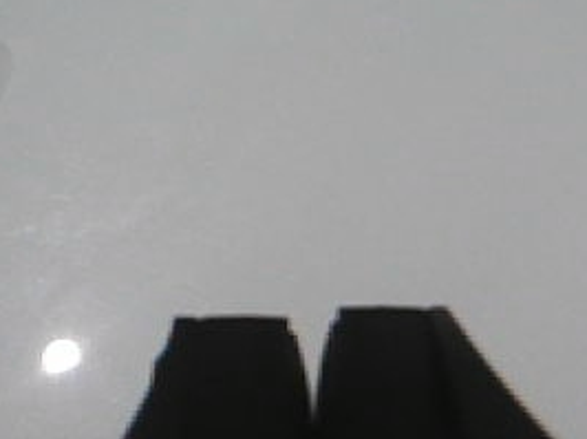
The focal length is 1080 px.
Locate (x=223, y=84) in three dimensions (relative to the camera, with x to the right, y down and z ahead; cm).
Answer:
(-2.8, -5.3, 42.7)

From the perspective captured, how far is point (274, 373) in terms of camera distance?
0.114 metres

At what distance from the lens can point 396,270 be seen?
0.369 meters

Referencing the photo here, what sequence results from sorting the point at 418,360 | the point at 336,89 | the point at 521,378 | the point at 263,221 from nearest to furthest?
the point at 418,360 → the point at 521,378 → the point at 263,221 → the point at 336,89

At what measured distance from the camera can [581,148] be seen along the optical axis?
402 millimetres

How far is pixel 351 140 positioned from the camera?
0.407 meters

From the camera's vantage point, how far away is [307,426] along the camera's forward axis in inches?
4.17

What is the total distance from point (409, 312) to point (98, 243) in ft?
0.865

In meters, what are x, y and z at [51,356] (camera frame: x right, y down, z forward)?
(-0.076, 0.043, 0.349)

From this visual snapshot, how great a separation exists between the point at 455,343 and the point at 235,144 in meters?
0.295

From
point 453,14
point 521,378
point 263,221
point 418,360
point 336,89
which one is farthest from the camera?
point 453,14

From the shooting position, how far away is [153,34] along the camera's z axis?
0.447 metres

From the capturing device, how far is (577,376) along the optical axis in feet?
1.123

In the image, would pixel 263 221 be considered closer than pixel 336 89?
Yes

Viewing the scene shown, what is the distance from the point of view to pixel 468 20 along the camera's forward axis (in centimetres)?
44.9

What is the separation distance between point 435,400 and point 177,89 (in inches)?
13.02

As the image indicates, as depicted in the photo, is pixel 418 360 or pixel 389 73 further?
pixel 389 73

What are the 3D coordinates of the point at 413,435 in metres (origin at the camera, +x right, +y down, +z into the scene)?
(0.011, 0.020, 0.103)

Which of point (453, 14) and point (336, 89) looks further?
point (453, 14)

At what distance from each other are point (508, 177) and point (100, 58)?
0.170m

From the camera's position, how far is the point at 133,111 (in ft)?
1.371

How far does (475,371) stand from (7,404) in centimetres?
25.4

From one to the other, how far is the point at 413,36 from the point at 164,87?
0.344ft
